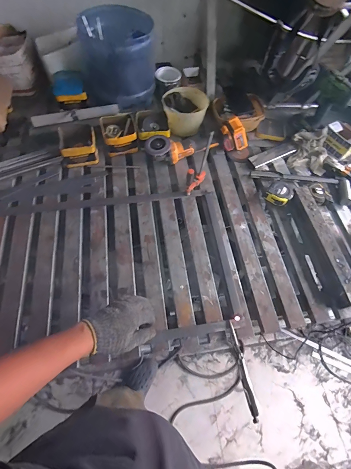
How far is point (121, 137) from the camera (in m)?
0.928
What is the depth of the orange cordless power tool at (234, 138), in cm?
97.6
